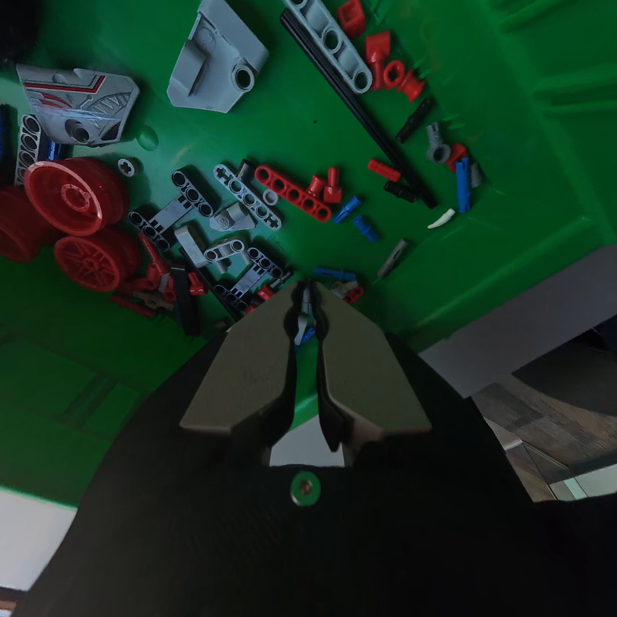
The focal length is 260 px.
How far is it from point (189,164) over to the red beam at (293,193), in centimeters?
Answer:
Around 5.0 cm.
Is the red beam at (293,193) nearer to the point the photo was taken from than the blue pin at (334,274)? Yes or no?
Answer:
Yes.
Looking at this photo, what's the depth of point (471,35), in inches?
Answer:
Around 2.6 in.
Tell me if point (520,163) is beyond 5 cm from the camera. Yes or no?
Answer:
Yes.
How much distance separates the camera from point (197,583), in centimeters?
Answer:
Around 3.9 cm.
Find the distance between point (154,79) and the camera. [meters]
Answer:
Around 0.104 m.
